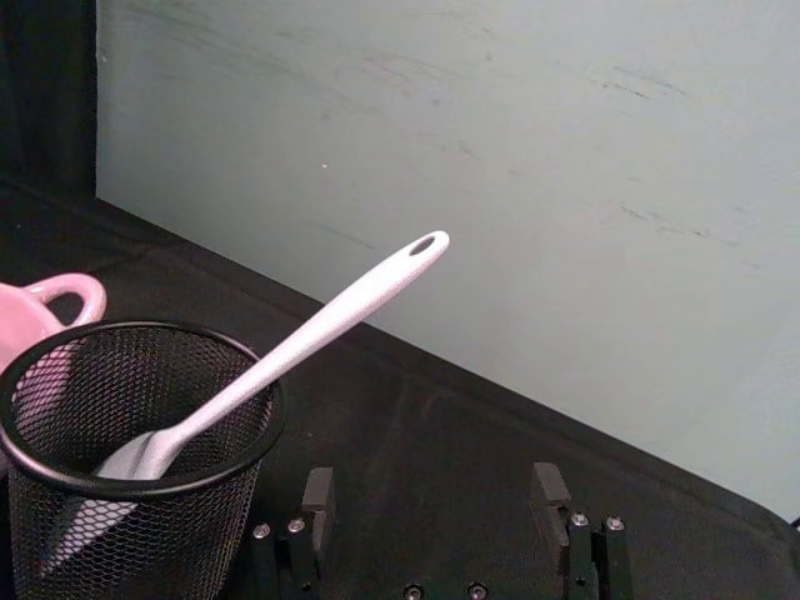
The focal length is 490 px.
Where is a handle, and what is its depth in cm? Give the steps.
Position in the image: (379, 284)
Edges: (173, 439), (446, 234)
Span in pixels = sqrt((446 - 173)**2 + (439 - 234)**2) = 341 px
Real span ~ 13.2 cm
Depth = focal length * real span / span in pixels = 490 * 13.2 / 341 = 19.0 cm
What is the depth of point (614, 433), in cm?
75.4
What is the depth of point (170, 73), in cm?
75.7
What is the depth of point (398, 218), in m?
0.73
